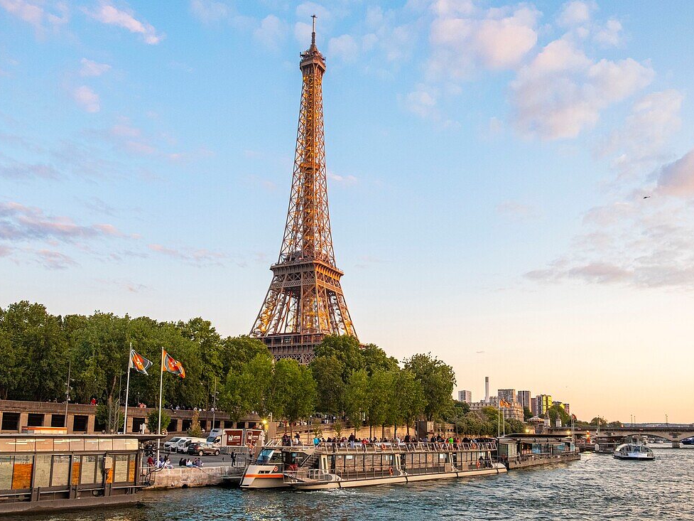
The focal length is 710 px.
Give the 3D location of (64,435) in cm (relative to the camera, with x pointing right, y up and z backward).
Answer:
(-1603, -994, -4015)

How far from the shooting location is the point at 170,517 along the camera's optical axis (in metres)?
38.2

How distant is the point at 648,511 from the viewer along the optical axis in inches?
1947

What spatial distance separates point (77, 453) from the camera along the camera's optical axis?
131 ft

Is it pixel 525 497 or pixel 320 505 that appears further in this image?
pixel 525 497

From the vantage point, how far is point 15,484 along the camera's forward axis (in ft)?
123

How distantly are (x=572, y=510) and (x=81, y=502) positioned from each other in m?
31.9

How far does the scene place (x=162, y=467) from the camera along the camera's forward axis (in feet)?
161

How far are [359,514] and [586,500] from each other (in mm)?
22380

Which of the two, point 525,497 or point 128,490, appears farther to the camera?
point 525,497

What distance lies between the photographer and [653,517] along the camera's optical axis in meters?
46.2

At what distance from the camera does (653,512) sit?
1936 inches

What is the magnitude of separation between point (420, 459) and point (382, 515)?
977 inches

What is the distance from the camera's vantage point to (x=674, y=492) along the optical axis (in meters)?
63.6

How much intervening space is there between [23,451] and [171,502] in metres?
9.57

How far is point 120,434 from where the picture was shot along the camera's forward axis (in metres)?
42.9

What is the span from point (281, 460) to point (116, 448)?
51.0 feet

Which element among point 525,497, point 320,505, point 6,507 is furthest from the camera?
point 525,497

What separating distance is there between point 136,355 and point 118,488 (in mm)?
13389

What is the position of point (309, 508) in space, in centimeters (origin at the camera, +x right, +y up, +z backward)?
(-233, -1533, -4360)

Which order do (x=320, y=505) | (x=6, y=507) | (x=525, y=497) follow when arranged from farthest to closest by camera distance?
(x=525, y=497), (x=320, y=505), (x=6, y=507)

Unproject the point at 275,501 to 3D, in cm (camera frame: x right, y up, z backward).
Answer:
(-463, -1571, -4601)

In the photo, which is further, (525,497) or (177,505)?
(525,497)
